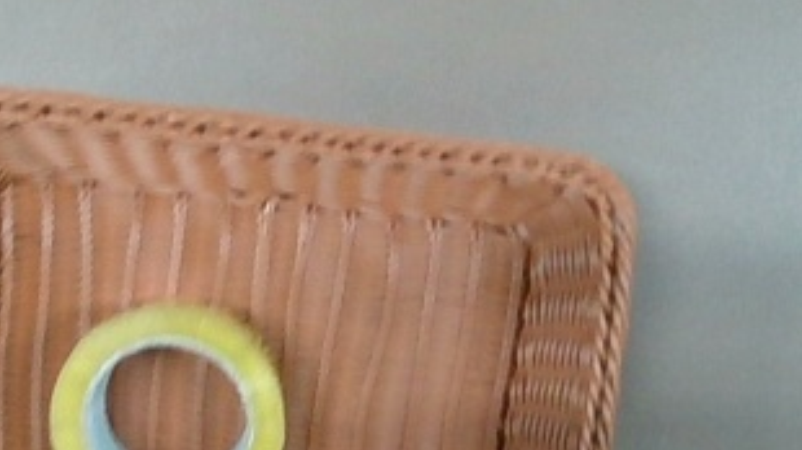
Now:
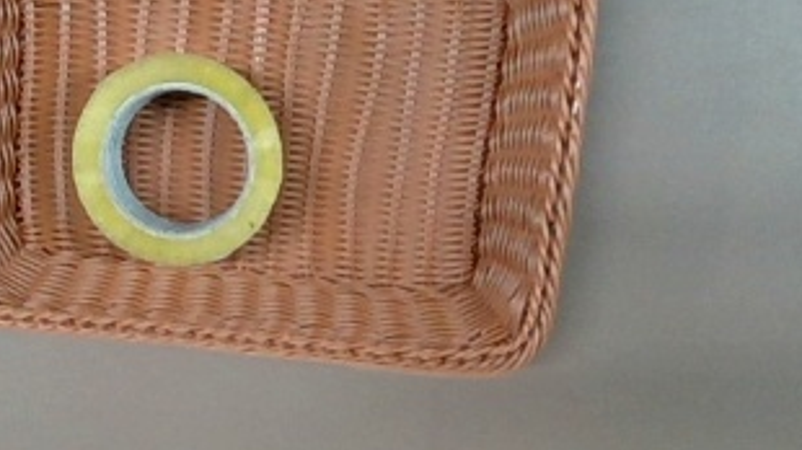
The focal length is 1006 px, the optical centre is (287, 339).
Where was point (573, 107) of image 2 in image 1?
[606, 369]
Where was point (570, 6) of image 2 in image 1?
[602, 262]
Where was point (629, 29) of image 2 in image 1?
[660, 273]
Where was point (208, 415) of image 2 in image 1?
out of view
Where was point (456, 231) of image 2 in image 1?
out of view
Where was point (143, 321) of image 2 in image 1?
out of view
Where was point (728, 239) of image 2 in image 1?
out of view
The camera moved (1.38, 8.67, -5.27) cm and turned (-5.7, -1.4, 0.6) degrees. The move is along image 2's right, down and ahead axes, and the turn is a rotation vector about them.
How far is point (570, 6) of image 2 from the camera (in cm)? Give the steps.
Match in image 1: (602, 262)
Lens distortion: small
With the camera's turn undone = (602, 262) rotated by (5.7, 1.4, -0.6) degrees = (632, 156)
Disparity in y = 156 - 6 = 150 px
Pixels from centre = 156 - 339 = -183 px
Depth = (focal length * move down - pixels from centre * move ahead) / disparity = (1006 * 8.67 - (-183) * (-5.27)) / 150 = (8722.02 - 964.41) / 150 = 7757.61 / 150 = 51.7 cm
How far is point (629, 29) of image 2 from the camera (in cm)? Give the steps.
Match in image 1: (660, 273)
Lens distortion: small
With the camera's turn undone = (660, 273) rotated by (5.7, 1.4, -0.6) degrees = (692, 166)
Disparity in y = 166 - 29 = 137 px
Pixels from centre = 166 - 339 = -173 px
Depth = (focal length * move down - pixels from centre * move ahead) / disparity = (1006 * 8.67 - (-173) * (-5.27)) / 137 = (8722.02 - 911.71) / 137 = 7810.31 / 137 = 57.0 cm
